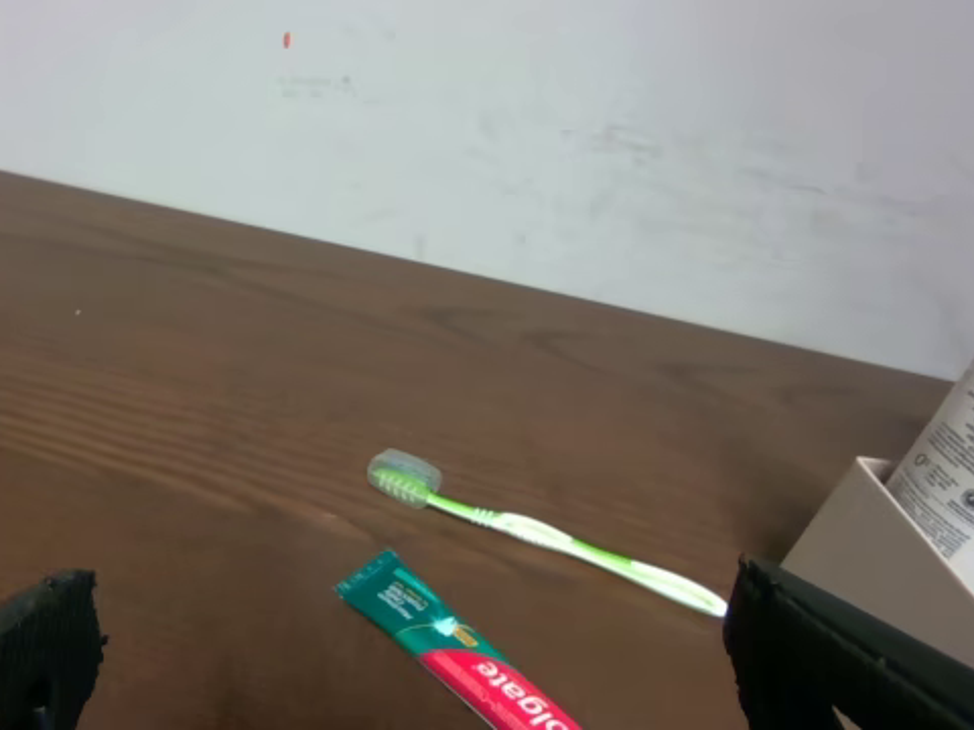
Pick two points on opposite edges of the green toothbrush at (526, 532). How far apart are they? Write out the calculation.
True size ≈ 18.6 cm
Edge pixels: (372, 463), (713, 616)
Size in pixels = sqrt((713 - 372)^2 + (616 - 463)^2) = 374 px
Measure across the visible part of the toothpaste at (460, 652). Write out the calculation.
True size ≈ 2.2 cm
Edge pixels: (439, 676), (477, 635)
Size in pixels = sqrt((477 - 439)^2 + (676 - 635)^2) = 56 px
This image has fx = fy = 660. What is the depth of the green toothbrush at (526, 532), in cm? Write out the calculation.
Depth = focal length * true size / size in pixels = 660 * 18.6 / 374 = 32.8 cm
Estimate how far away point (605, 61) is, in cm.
51.7
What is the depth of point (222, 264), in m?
0.556
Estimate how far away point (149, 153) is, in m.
0.613
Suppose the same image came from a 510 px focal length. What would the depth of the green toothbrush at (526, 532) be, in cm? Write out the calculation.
Depth = focal length * true size / size in pixels = 510 * 18.6 / 374 = 25.4 cm
